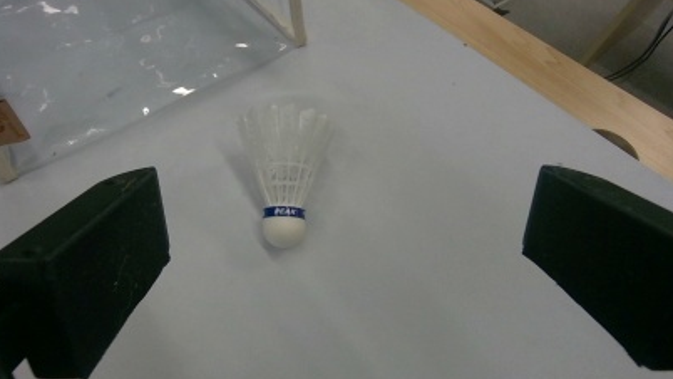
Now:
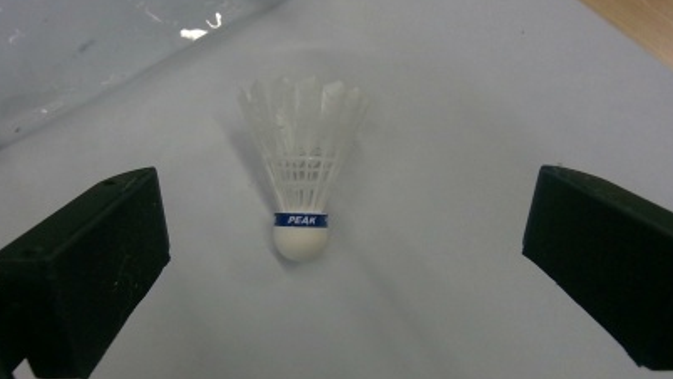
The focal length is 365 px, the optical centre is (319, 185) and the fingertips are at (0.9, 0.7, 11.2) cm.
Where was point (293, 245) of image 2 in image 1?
[278, 233]
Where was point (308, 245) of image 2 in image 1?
[291, 233]
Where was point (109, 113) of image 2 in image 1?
[130, 141]
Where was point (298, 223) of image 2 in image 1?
[282, 214]
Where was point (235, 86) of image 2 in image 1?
[232, 121]
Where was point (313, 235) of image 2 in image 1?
[294, 224]
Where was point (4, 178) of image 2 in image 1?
[41, 191]
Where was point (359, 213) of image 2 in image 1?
[331, 215]
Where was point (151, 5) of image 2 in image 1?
[165, 64]
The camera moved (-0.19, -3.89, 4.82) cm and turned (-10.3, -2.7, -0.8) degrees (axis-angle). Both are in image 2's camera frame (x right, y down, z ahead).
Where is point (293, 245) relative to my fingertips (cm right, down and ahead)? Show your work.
Same point in image 1: (278, 233)
Lens distortion: small
Without the rotation = (278, 233) rotated by (10.3, 2.7, 0.8) degrees = (295, 167)
Disparity in y = 167 - 245 = -78 px
Pixels from centre = 167 - 185 = -18 px
Depth = (focal length * move down - pixels from centre * move ahead) / disparity = (365 * (-3.89) - (-18) * 4.82) / (-78) = (-1419.85 - (-86.76)) / (-78) = -1333.09 / (-78) = 17.1 cm
Right of the camera = (x - centre x) * depth / focal length = (293 - 319) * 17.1 / 365 = -1.2 cm
Down from the camera = (y - centre y) * depth / focal length = (245 - 185) * 17.1 / 365 = 2.8 cm
From the fingertips = (right, down, depth) - fingertips = (-1.2, 2.8, 17.1) - (0.9, 0.7, 11.2) = (-2.1, 2.1, 5.9) cm
Would the fingertips close on that exact spot? no
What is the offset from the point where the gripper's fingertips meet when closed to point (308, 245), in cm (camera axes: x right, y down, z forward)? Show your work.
Same point in image 1: (291, 233)
Lens distortion: small
Without the rotation = (291, 233) rotated by (10.3, 2.7, 0.8) degrees = (308, 167)
Disparity in y = 167 - 245 = -78 px
Pixels from centre = 167 - 185 = -18 px
Depth = (focal length * move down - pixels from centre * move ahead) / disparity = (365 * (-3.89) - (-18) * 4.82) / (-78) = (-1419.85 - (-86.76)) / (-78) = -1333.09 / (-78) = 17.1 cm
Right of the camera = (x - centre x) * depth / focal length = (308 - 319) * 17.1 / 365 = -0.5 cm
Down from the camera = (y - centre y) * depth / focal length = (245 - 185) * 17.1 / 365 = 2.8 cm
From the fingertips = (right, down, depth) - fingertips = (-0.5, 2.8, 17.1) - (0.9, 0.7, 11.2) = (-1.4, 2.1, 5.9) cm
Would the fingertips close on that exact spot? no
